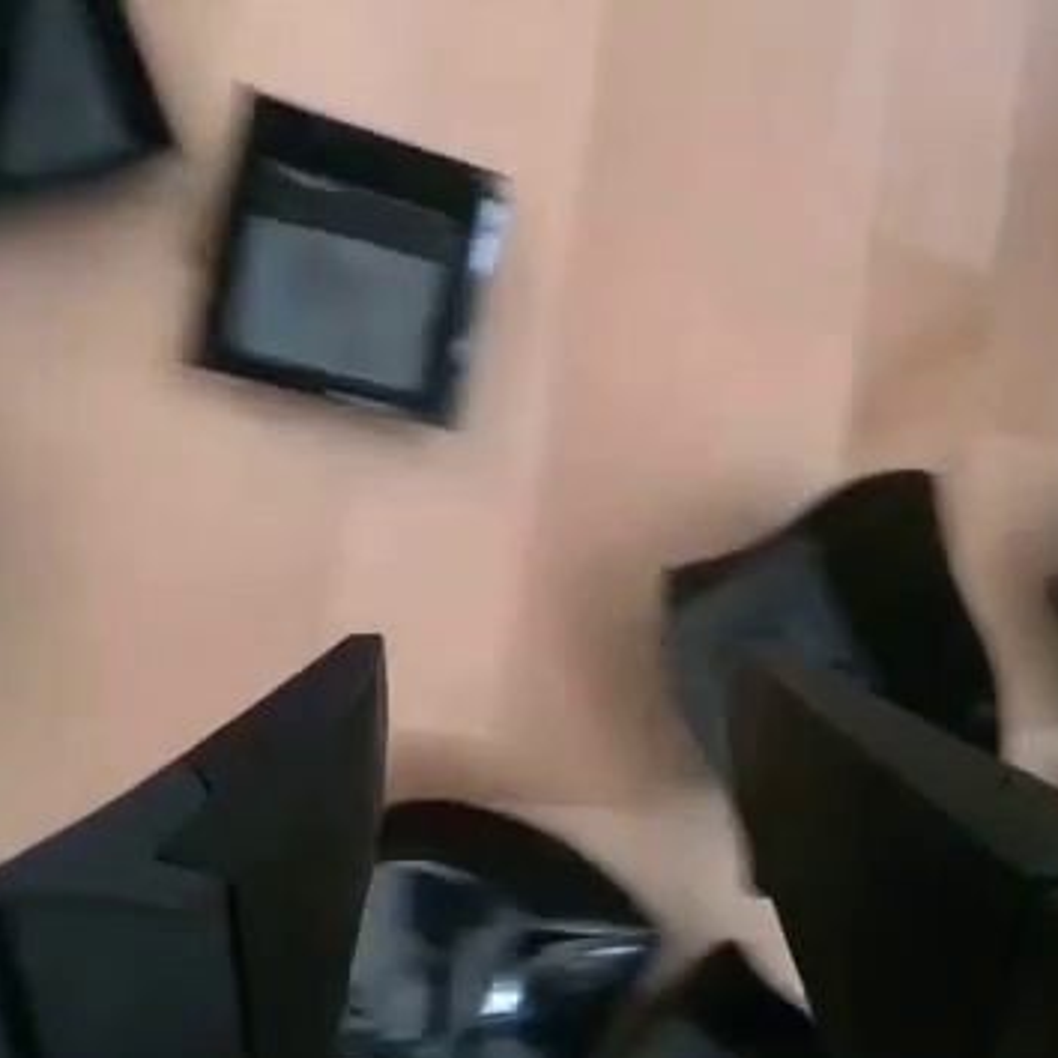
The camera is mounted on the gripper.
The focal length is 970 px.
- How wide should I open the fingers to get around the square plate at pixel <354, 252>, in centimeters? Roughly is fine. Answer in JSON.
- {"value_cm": 6}
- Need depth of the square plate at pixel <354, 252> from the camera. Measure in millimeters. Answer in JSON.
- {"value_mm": 213}
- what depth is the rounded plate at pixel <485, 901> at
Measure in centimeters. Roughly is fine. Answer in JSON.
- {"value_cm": 21}
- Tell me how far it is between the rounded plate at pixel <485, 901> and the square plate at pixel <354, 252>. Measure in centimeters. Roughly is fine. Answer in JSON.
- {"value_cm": 15}
